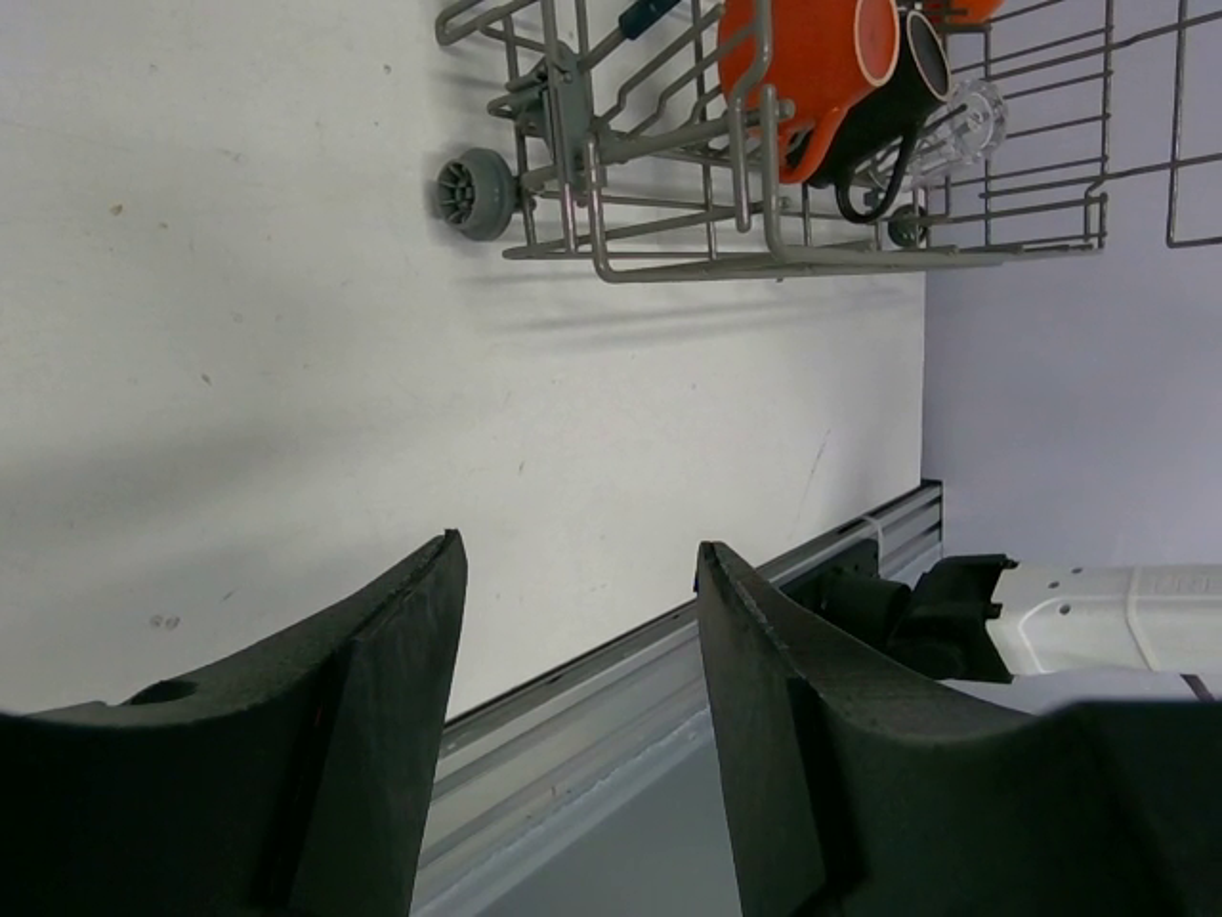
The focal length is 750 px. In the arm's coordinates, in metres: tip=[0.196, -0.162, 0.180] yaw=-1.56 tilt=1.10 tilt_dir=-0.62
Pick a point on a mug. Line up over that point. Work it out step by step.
Mug: pixel (892, 113)
Going straight down, the gripper lands at: (225, 484)
Error right in the picture ≈ 0.292 m
Error up in the picture ≈ 0.185 m
Picture right, in the arm's axes = (cos(yaw), sin(yaw)) = (cos(-1.56), sin(-1.56)) = (0.011, -1.000)
Picture up, in the arm's axes = (-sin(yaw), cos(yaw)) = (1.000, 0.011)
Move = error right · picture right + error up · picture up = 0.292 · (0.011, -1.000) + 0.185 · (1.000, 0.011) = (0.188, -0.290) m
Target = tip + move = (0.196, -0.162) + (0.188, -0.290) = (0.384, -0.452) m
Length of the move = √(0.188² + (-0.290)²) = 0.346 m
Lined up before moving (within 0.02 m)? 0.346 ≥ 0.02, so no
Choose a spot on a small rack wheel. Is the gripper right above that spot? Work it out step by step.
Small rack wheel: pixel (478, 186)
Going straight down, the gripper lands at: (225, 484)
Error right in the picture ≈ 0.081 m
Error up in the picture ≈ 0.113 m
Picture right, in the arm's axes = (cos(yaw), sin(yaw)) = (cos(-1.56), sin(-1.56)) = (0.011, -1.000)
Picture up, in the arm's axes = (-sin(yaw), cos(yaw)) = (1.000, 0.011)
Move = error right · picture right + error up · picture up = 0.081 · (0.011, -1.000) + 0.113 · (1.000, 0.011) = (0.114, -0.080) m
Target = tip + move = (0.196, -0.162) + (0.114, -0.080) = (0.310, -0.242) m
Length of the move = √(0.114² + (-0.080)²) = 0.139 m
Lined up (within 0.02 m)? 0.139 ≥ 0.02, so no
